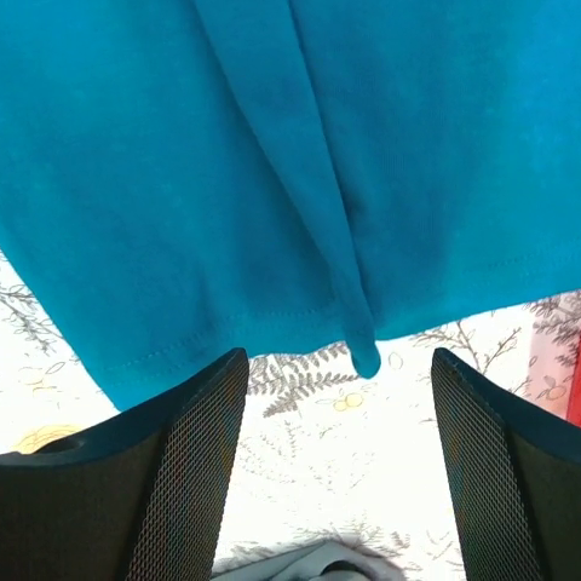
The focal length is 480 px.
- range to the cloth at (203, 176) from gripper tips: 6.7cm
